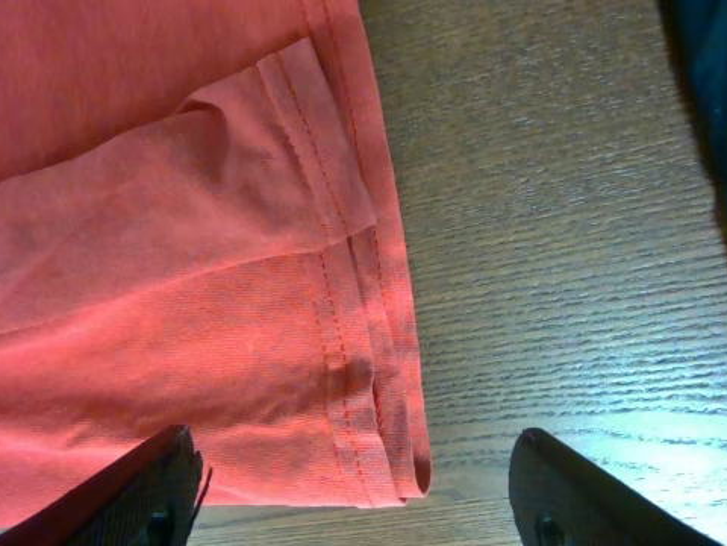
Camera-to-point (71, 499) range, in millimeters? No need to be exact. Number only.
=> 63
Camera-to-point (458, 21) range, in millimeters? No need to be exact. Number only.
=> 133
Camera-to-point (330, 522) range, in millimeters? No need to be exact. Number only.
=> 171
